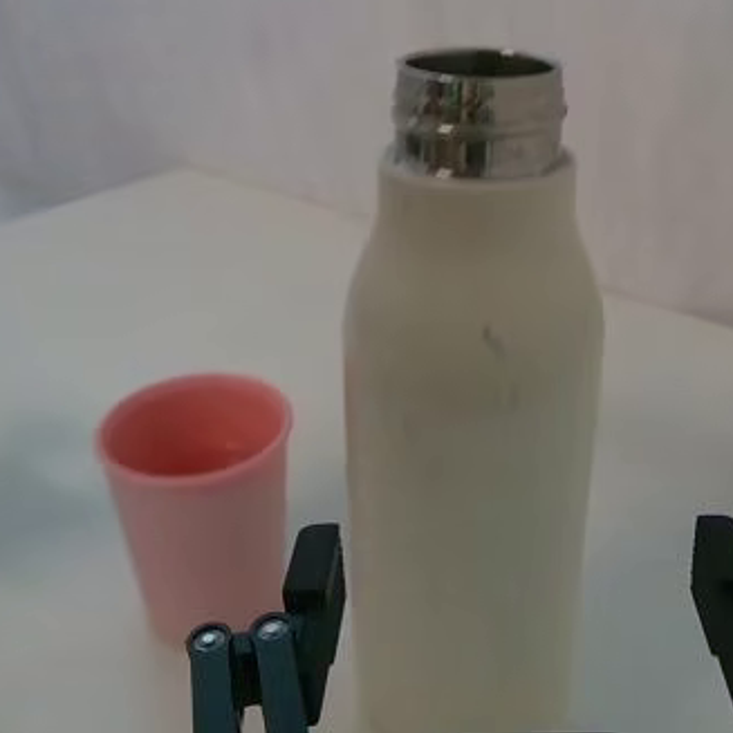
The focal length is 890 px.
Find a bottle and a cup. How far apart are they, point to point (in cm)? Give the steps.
Bottle: pixel (474, 305), depth: about 18.6 cm
Cup: pixel (196, 444), depth: about 34.4 cm
Difference across the image: about 12.6 cm
Depth difference = 34.4 - 18.6 = 15.8 cm
Distance = sqrt(difference across the image^2 + depth difference^2) = sqrt(12.6^2 + 15.8^2) = 20.2 cm
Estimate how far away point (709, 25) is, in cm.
50.2
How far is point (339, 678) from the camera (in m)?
0.31
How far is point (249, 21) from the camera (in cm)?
69.7
